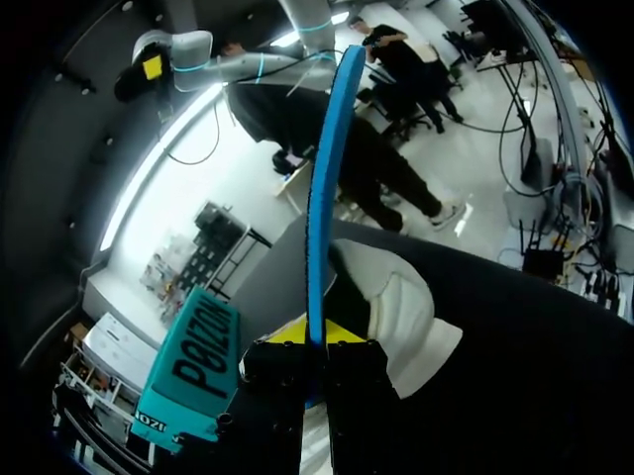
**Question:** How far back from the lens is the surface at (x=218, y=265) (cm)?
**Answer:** About 249.7 cm

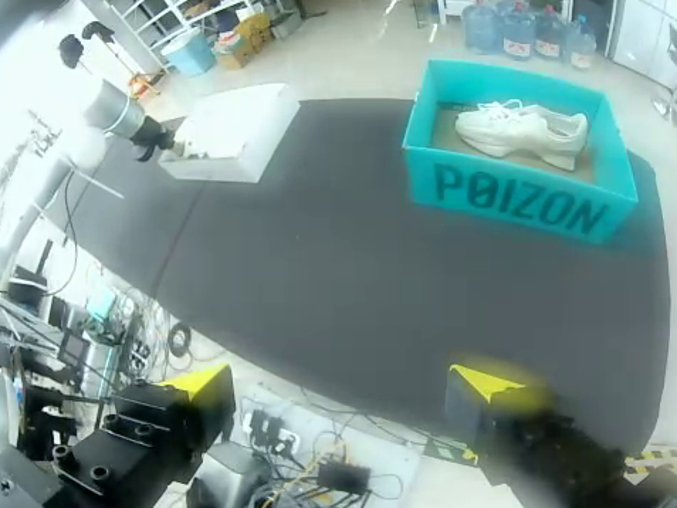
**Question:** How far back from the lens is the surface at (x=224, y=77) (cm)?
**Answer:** About 276.0 cm

